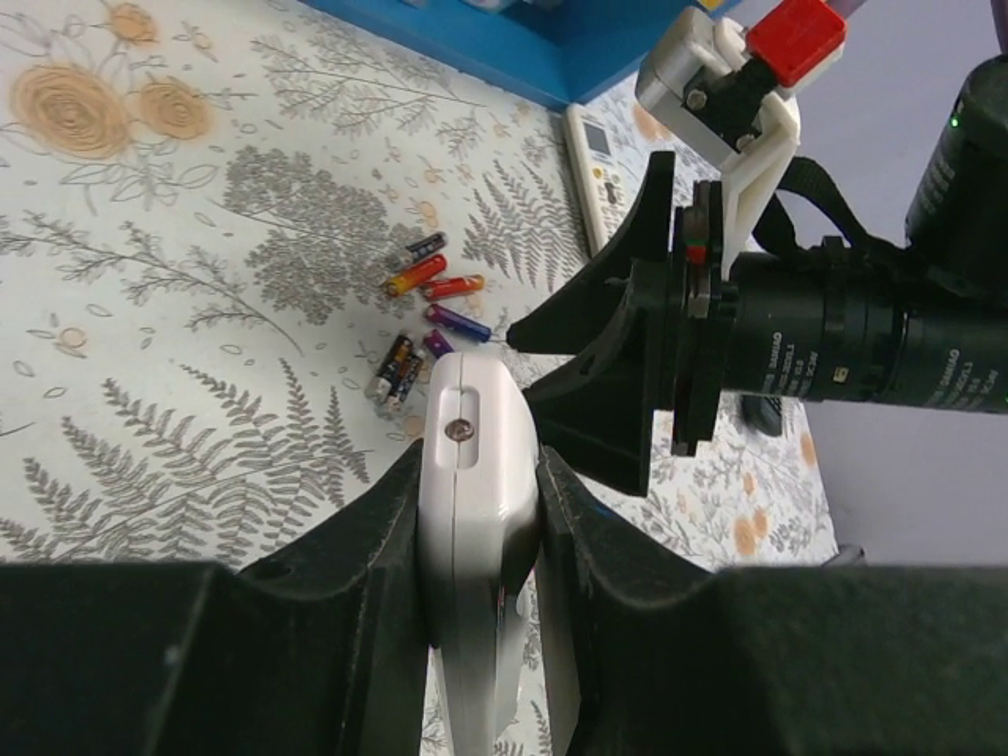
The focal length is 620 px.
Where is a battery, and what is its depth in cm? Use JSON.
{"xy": [386, 374], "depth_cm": 31.2}
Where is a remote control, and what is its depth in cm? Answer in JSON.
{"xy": [600, 185], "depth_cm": 46.7}
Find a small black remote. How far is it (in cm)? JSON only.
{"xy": [761, 410], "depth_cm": 59.1}
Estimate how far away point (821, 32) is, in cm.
15.9
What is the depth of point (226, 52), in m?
0.295
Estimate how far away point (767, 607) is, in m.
0.033
